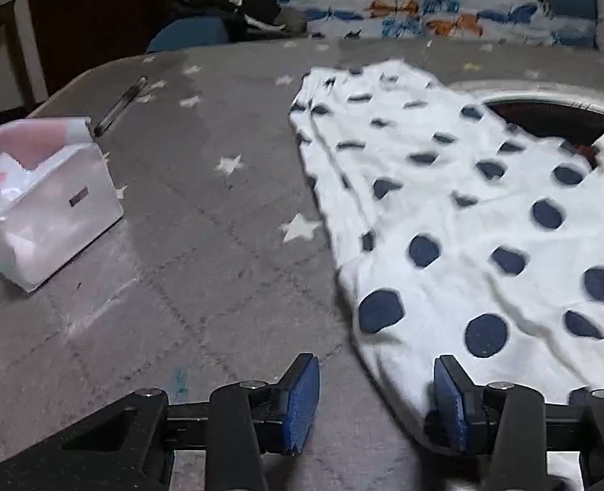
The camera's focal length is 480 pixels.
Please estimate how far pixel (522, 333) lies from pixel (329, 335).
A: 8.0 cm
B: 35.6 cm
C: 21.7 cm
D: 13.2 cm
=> A
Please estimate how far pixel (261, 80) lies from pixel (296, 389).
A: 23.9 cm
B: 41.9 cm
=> B
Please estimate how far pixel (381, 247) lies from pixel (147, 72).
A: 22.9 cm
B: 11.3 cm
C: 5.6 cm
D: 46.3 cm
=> D
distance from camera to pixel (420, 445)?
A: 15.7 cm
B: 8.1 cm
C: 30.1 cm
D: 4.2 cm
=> A
